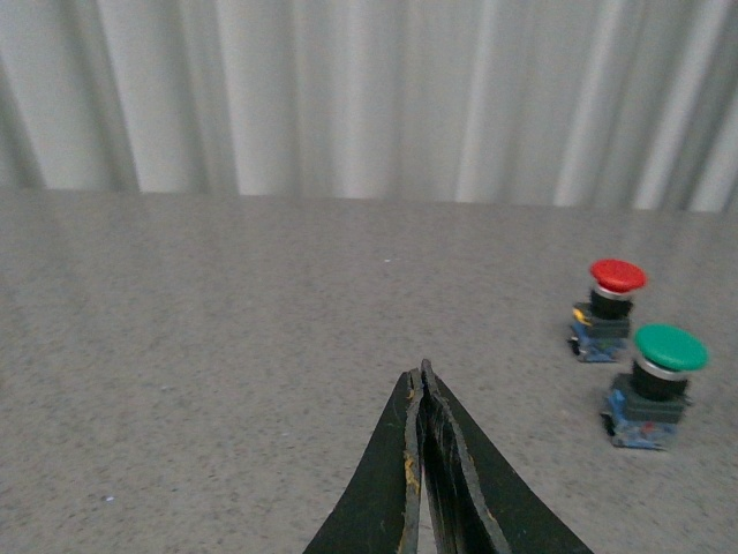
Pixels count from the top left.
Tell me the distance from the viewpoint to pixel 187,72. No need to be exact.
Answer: 62 centimeters.
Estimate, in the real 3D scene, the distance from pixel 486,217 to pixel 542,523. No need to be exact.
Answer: 59 centimeters.
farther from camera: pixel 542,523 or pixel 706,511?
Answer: Pixel 706,511.
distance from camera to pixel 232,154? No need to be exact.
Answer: 65 centimeters.
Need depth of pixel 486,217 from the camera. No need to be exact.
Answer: 62 centimeters.
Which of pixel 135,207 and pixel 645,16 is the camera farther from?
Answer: Pixel 135,207.
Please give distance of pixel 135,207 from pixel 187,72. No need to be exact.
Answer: 20 centimeters.
